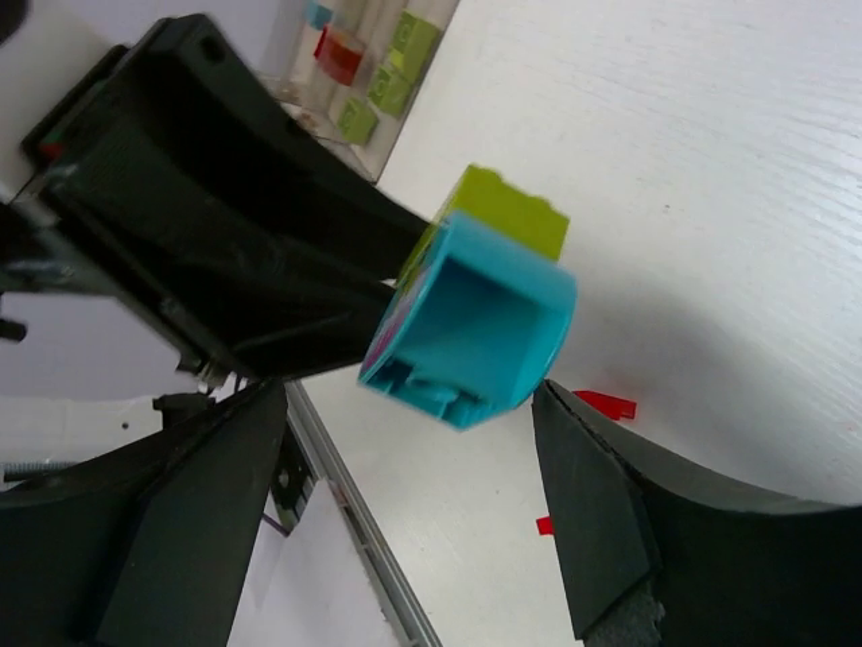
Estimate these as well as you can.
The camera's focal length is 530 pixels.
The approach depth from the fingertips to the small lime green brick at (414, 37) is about 14.7 in.
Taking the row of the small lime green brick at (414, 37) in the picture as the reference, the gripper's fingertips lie below it.
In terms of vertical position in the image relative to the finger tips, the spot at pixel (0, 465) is further down.
